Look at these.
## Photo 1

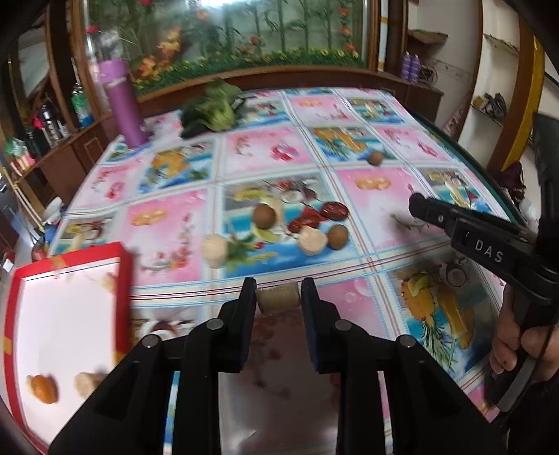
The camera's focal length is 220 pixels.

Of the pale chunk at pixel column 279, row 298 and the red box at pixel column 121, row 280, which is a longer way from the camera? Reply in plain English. The farther one is the red box.
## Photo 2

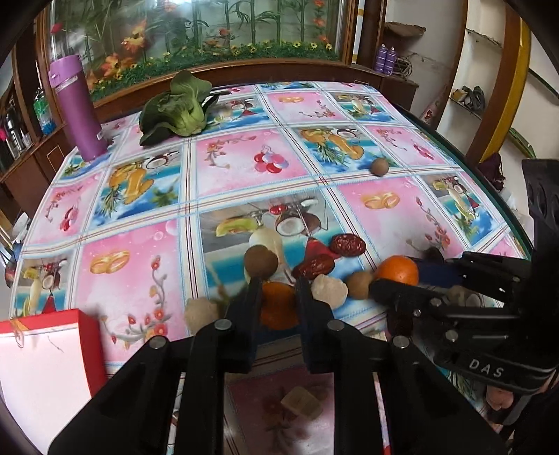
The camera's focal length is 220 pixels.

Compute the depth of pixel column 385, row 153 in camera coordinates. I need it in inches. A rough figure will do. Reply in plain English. The depth is 11 inches.
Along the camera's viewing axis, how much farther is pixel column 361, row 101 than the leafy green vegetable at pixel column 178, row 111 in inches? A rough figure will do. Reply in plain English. Approximately 6 inches.
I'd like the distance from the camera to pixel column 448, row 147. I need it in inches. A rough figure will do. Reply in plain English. It's roughly 13 inches from the lens.
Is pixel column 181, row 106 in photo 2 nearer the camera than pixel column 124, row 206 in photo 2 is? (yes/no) no
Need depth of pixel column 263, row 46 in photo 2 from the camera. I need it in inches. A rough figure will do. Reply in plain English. Close to 35 inches.
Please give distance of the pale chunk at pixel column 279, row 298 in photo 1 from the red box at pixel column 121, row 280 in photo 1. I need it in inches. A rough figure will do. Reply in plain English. I get 6 inches.
